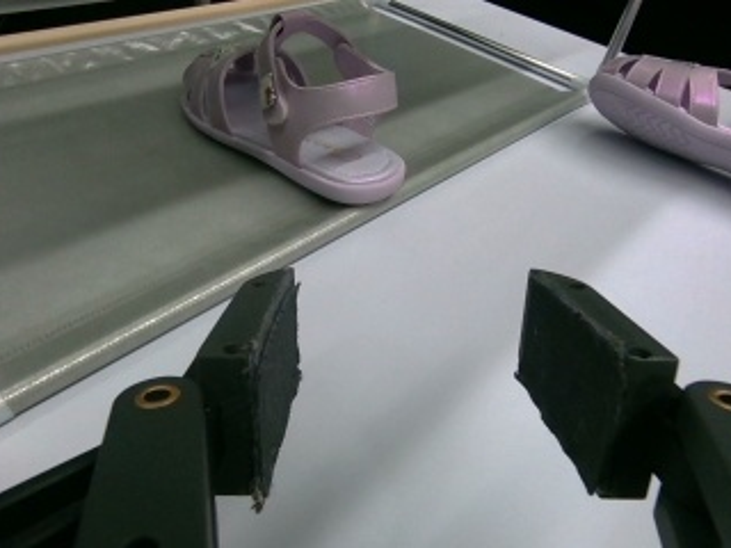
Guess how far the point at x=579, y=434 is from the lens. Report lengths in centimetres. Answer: Roughly 8.2 centimetres.
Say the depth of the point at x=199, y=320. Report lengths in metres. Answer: Roughly 0.209 metres.
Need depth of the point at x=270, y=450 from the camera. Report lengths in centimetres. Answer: Roughly 7.9 centimetres.
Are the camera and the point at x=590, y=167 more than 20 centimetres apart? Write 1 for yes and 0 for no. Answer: 1
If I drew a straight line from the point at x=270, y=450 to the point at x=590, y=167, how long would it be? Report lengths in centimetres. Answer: Roughly 31.4 centimetres.
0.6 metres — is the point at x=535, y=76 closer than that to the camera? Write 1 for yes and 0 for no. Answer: 1
